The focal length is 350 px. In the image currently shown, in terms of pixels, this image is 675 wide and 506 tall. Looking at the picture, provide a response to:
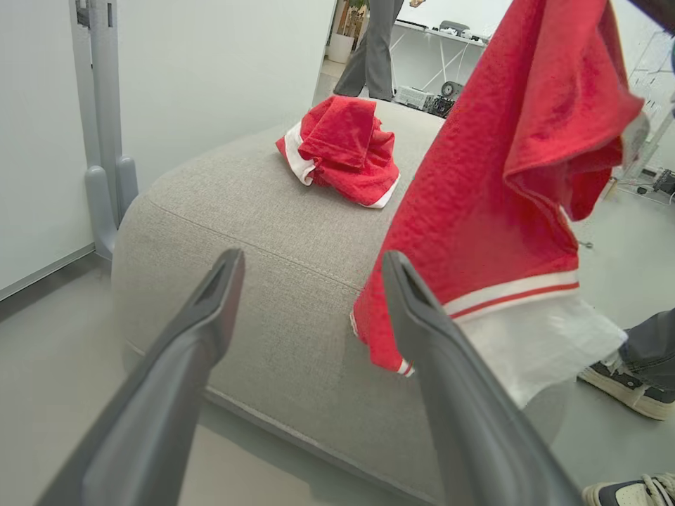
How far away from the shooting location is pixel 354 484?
0.49 metres

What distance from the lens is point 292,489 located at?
469 millimetres

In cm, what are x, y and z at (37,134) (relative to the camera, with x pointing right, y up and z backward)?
(-44.2, 17.6, -44.7)

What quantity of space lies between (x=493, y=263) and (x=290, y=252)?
0.626 feet

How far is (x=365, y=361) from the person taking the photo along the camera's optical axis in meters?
0.34

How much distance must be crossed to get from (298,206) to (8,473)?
48.7 cm

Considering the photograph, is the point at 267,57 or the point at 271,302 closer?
the point at 271,302

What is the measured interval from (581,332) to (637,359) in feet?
2.26

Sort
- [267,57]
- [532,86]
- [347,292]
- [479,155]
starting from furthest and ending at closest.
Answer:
[267,57], [347,292], [479,155], [532,86]

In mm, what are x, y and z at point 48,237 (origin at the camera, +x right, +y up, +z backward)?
(-491, 25, -526)

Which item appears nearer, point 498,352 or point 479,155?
point 479,155

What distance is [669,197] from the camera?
278.3 cm

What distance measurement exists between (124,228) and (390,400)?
352 mm

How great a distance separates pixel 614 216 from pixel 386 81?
1.70 m

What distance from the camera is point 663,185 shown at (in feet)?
9.11

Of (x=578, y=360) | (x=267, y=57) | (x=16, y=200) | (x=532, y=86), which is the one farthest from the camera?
(x=267, y=57)

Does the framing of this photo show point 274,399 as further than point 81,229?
No

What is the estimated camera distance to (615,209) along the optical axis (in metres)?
2.28

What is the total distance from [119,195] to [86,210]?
71mm

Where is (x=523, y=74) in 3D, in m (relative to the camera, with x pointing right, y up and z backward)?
(0.102, 0.098, -0.191)

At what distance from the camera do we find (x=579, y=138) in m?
0.17

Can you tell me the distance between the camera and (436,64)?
11.422 feet

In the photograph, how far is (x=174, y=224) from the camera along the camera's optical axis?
0.36 meters
